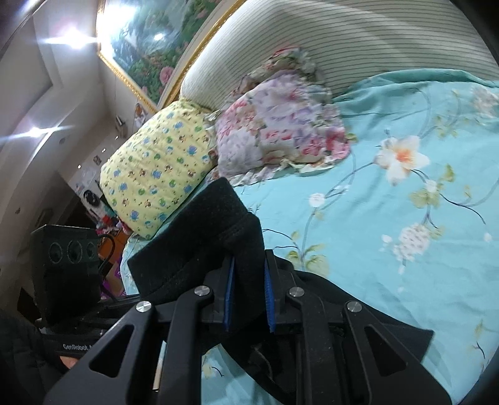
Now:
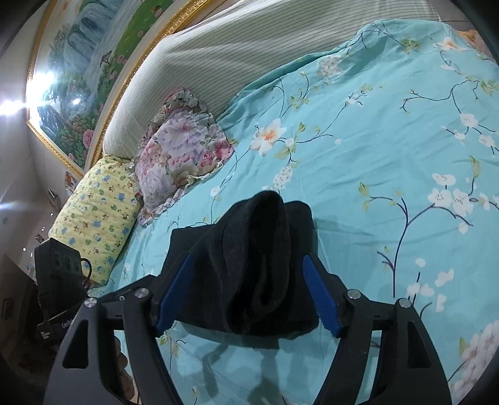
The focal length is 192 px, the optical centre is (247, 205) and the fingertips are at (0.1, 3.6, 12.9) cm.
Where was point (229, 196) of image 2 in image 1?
[335, 221]
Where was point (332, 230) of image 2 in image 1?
[433, 362]
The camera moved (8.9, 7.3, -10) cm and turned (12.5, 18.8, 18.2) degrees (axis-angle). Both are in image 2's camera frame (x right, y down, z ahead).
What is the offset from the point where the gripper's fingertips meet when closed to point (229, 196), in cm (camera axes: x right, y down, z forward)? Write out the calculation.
Match in image 1: (335, 221)
Lens distortion: too large to triangulate
Estimated depth ≈ 38.4 cm
Right of the camera = (x − centre x) × depth / focal length = (229 − 247) × 38.4 / 192 = -3.6 cm
Down from the camera = (y − centre y) × depth / focal length = (196 − 205) × 38.4 / 192 = -1.8 cm
From the fingertips = (right, down, depth) − fingertips = (-3.6, -1.8, 38.4) − (0.1, 3.6, 12.9) = (-3.7, -5.4, 25.5) cm
Between the fingers? no
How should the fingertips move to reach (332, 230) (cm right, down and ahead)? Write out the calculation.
Match in image 1: (433, 362)
Lens distortion: too large to triangulate
Estimated depth ≈ 18.7 cm
Right of the camera ≈ 8.9 cm
Down from the camera ≈ 2.6 cm
From the fingertips = (right, down, depth) − fingertips = (8.9, 2.6, 18.7) − (0.1, 3.6, 12.9) = (8.8, -1.0, 5.8) cm
Between the fingers? no
